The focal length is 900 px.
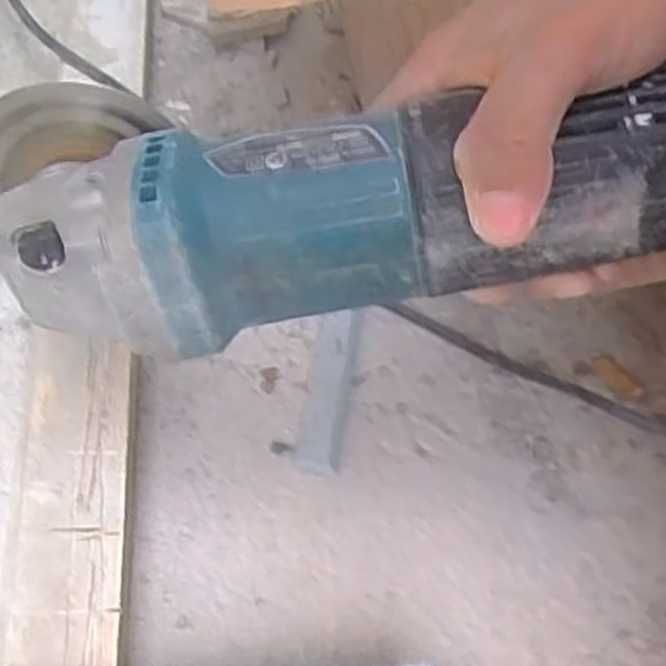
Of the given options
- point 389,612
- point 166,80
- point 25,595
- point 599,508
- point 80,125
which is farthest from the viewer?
point 166,80

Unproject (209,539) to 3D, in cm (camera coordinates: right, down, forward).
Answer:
(-6.0, 10.1, 43.4)

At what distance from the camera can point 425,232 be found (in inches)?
10.82

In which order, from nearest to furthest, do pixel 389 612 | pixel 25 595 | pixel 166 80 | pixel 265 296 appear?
1. pixel 265 296
2. pixel 25 595
3. pixel 389 612
4. pixel 166 80

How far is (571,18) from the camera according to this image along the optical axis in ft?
0.836

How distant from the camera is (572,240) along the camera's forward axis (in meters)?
0.280

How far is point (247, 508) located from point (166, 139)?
0.214m

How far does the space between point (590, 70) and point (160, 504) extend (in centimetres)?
28.7

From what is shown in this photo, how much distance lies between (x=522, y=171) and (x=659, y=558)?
0.280m

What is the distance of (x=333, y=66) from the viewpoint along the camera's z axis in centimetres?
61.0

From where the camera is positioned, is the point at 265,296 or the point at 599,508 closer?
the point at 265,296

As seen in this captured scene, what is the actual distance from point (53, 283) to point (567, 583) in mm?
288

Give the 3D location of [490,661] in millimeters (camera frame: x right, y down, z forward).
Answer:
(71, 151, 418)

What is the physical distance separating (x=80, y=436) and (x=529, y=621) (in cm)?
22.9

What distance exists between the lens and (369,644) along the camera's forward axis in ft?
1.366

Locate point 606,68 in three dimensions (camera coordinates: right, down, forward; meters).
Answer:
(0.075, -0.073, 0.260)

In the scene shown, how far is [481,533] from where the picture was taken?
1.482 ft

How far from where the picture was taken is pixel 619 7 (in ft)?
0.828

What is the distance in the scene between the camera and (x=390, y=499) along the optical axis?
17.99 inches

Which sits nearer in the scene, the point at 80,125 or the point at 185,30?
the point at 80,125

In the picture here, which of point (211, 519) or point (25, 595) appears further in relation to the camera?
point (211, 519)

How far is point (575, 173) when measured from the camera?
26.9 cm

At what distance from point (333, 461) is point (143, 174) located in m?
0.220
